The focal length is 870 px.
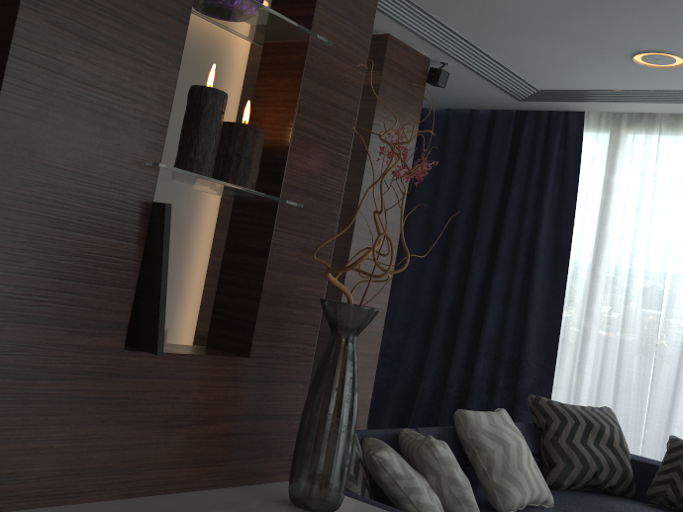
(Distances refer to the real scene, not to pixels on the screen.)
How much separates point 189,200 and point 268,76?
385 centimetres

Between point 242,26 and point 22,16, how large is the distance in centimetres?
49

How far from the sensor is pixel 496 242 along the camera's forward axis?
20.0ft

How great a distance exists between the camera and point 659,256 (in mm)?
5465

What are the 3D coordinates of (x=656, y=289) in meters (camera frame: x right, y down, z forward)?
(1.95, 0.20, 5.45)

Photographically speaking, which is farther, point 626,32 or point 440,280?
point 440,280

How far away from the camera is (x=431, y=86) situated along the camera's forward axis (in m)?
5.81

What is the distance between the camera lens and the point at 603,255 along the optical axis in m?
5.66

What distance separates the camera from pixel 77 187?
117 centimetres

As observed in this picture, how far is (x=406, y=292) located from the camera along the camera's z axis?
21.0ft

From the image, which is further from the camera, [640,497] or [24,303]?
[640,497]

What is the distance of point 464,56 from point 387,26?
555mm

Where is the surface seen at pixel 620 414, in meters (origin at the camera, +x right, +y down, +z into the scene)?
(1.71, 0.97, 5.47)

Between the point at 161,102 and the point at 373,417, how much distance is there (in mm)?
5384

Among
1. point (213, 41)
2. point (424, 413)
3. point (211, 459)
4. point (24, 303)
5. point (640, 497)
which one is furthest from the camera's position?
point (424, 413)

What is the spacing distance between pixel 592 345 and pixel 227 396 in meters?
4.56

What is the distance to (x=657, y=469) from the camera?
4.69m

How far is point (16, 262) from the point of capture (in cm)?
112

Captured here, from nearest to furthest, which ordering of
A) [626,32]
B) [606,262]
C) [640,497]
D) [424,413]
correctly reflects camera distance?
[626,32] < [640,497] < [606,262] < [424,413]

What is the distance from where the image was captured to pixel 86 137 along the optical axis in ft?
3.85

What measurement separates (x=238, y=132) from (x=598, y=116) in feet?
15.9

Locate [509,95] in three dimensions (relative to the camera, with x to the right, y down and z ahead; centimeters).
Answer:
(110, -105, 568)
